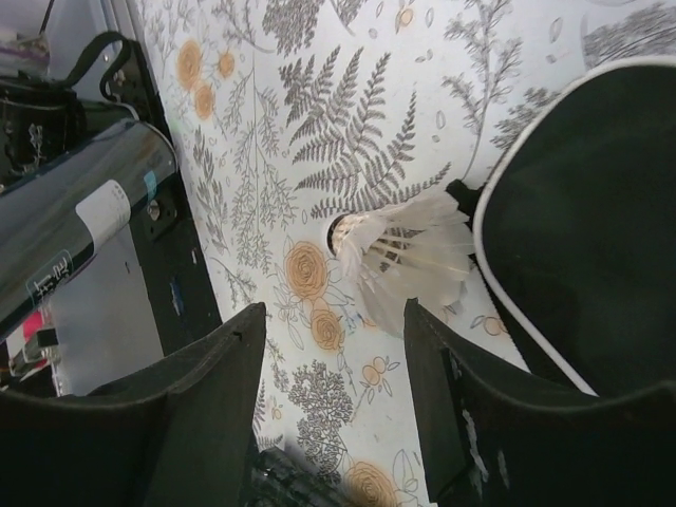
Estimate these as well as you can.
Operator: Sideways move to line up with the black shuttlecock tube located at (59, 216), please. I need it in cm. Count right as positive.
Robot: -17.4
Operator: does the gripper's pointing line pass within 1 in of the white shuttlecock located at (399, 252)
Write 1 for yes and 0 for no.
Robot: 0
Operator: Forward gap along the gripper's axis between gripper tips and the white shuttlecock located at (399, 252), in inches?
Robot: 2.7
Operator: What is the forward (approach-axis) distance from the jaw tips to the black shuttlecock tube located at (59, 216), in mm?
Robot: 104
